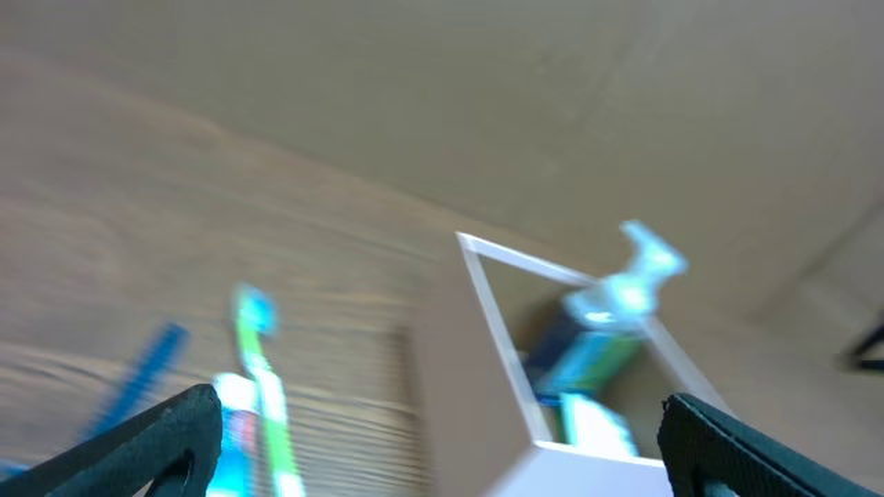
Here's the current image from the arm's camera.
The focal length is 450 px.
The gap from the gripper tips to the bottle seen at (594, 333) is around 28 cm.
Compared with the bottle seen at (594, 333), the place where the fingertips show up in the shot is lower.
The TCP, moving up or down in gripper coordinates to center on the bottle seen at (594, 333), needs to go 14 cm down.
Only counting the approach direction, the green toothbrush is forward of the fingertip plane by 19 cm.
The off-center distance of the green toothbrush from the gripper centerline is 13 cm to the left.
